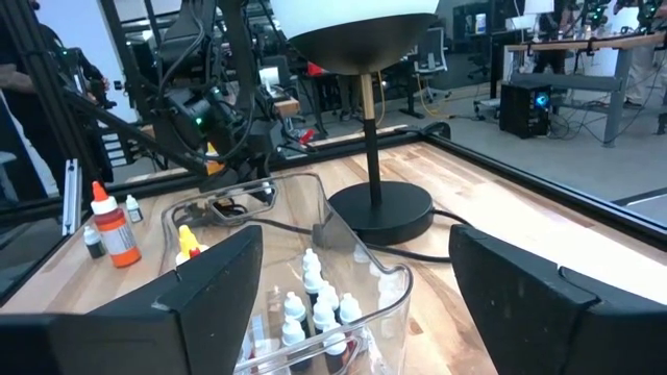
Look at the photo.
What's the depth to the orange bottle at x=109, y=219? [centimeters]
44 cm

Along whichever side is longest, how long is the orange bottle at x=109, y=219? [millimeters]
121 mm

